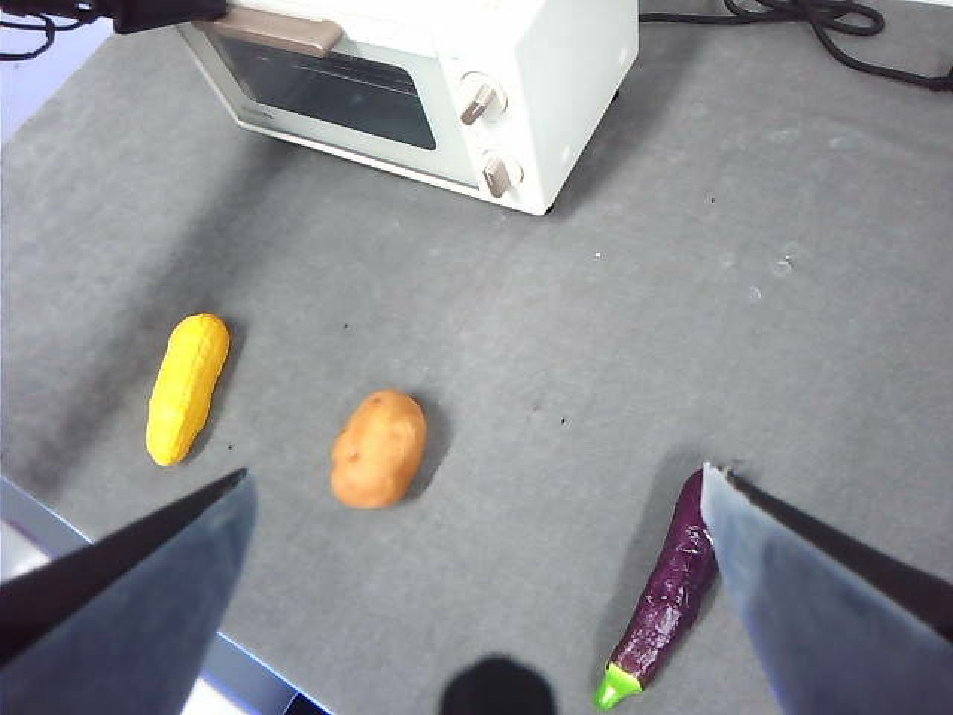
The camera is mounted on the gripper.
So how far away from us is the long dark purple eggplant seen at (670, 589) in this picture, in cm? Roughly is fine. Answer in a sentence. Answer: The long dark purple eggplant seen at (670, 589) sits 42 centimetres from the camera.
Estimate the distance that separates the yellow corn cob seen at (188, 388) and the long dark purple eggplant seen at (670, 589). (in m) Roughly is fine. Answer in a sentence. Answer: A straight line from the yellow corn cob seen at (188, 388) to the long dark purple eggplant seen at (670, 589) would be 0.40 metres long.
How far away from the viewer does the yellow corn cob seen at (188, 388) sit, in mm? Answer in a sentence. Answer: The yellow corn cob seen at (188, 388) is at a depth of 556 millimetres.
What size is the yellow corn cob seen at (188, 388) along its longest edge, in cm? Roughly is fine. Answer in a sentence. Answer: The longest visible dimension of the yellow corn cob seen at (188, 388) is 13 centimetres.
